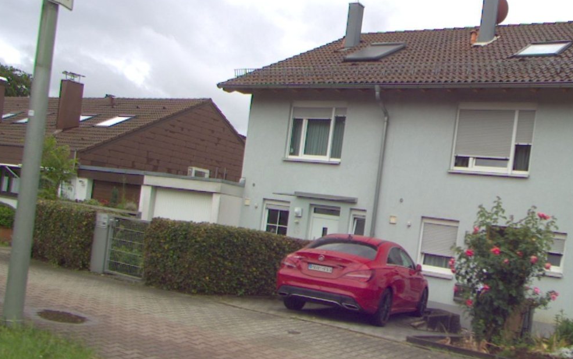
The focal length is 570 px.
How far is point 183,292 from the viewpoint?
383 inches

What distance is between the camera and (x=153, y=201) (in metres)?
18.8

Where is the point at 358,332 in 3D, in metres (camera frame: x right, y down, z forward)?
(0.96, 1.98, 7.60)

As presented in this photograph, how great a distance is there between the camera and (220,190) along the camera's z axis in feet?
55.0

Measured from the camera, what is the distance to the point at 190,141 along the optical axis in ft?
86.8

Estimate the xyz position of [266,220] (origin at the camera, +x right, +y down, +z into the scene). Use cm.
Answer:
(-53, 115, 1699)

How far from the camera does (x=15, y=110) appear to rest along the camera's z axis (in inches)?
1288

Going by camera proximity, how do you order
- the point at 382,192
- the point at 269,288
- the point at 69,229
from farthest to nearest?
1. the point at 382,192
2. the point at 69,229
3. the point at 269,288

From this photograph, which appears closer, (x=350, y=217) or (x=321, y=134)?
(x=350, y=217)

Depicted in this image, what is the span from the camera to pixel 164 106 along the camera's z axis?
1066 inches

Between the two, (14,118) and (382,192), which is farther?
(14,118)

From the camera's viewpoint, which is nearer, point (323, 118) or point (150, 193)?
point (323, 118)

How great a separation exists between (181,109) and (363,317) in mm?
17777

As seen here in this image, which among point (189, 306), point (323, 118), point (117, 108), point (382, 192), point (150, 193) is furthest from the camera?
point (117, 108)

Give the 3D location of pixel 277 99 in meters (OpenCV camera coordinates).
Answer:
(-0.18, -2.18, 17.07)

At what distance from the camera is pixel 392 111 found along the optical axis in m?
14.6

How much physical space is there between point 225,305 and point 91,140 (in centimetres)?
1638

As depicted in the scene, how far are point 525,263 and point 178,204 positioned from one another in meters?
12.6

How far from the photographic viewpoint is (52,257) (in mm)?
12161

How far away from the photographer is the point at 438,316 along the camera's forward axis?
36.4 ft

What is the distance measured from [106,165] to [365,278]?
16.8 m

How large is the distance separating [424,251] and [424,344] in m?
6.75

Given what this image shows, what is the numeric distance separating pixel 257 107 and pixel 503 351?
11.5m
